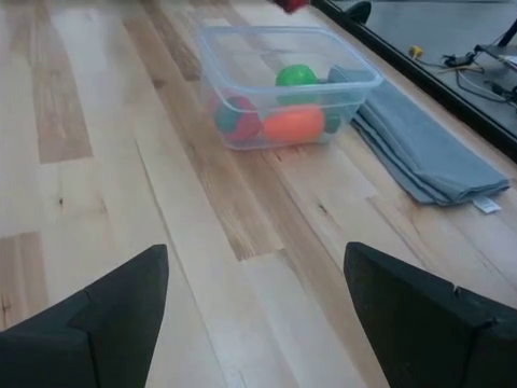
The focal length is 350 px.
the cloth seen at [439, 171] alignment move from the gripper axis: Right 9in and down 2in.
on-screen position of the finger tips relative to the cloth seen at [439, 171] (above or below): Below.
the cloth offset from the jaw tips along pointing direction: 11in.
